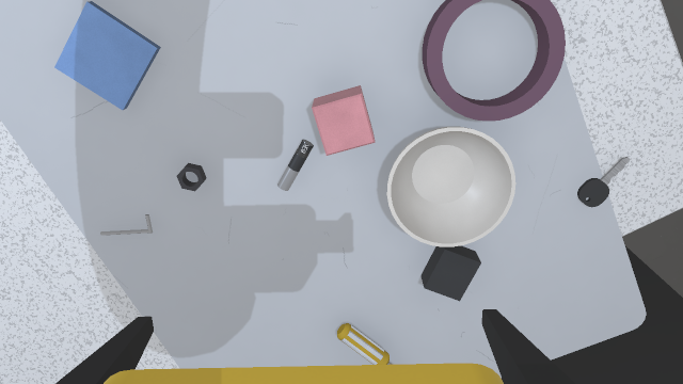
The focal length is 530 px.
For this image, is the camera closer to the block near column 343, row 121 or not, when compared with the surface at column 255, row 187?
yes
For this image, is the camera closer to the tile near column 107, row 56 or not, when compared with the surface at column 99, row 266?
yes
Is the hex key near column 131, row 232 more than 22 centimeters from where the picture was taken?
yes
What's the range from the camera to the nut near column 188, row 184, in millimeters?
Somewhere near 431 millimeters.
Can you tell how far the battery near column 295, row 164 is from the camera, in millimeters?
Looks like 420 millimeters.
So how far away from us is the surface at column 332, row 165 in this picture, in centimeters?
The camera is 43.1 centimeters from the surface at column 332, row 165.
